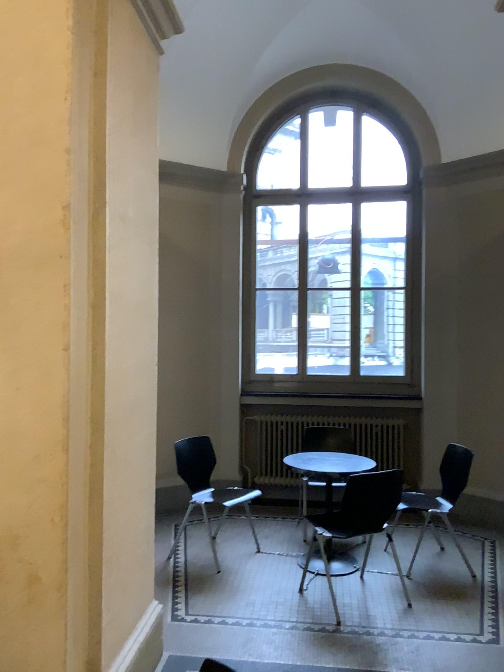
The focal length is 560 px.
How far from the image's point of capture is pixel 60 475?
1917 mm

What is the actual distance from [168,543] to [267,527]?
0.92 metres

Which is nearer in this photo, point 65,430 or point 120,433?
point 65,430

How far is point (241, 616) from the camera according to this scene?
3156mm

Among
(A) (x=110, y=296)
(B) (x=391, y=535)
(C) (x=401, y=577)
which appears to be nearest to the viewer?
(A) (x=110, y=296)

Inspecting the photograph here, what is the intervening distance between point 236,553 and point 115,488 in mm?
2094

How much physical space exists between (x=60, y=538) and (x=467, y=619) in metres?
2.42

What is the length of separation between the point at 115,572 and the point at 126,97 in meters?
1.97

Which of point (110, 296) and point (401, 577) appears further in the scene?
point (401, 577)

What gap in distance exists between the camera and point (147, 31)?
258 centimetres

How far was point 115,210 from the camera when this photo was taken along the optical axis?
2.24 metres

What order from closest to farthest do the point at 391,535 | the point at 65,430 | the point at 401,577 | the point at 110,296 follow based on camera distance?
the point at 65,430
the point at 110,296
the point at 401,577
the point at 391,535

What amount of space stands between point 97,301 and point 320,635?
7.00 ft

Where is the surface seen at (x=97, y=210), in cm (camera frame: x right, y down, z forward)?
(-59, -47, 212)

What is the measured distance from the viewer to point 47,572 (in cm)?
191

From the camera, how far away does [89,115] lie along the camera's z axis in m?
2.09

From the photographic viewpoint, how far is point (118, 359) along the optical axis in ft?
7.48

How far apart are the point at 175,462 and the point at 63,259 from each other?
2733mm

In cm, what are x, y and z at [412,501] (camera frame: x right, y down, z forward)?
(110, 116, 386)

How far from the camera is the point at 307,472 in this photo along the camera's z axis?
381cm

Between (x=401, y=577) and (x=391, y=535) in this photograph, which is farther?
(x=391, y=535)

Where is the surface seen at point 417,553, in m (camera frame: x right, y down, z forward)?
(1.19, 1.59, 4.04)

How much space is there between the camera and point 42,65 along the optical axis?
1929mm
